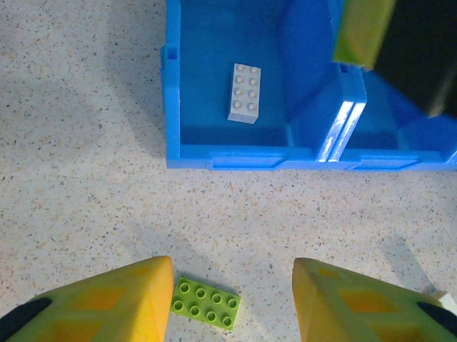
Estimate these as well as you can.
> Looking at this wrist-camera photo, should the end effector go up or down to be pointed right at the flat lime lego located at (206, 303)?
It has to go down to point at the flat lime lego located at (206, 303).
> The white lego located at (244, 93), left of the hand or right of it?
Should be right.
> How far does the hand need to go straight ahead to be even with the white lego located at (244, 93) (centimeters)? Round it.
25 centimetres forward.
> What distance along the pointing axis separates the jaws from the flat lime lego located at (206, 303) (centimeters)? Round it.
I'd say 11 centimetres.
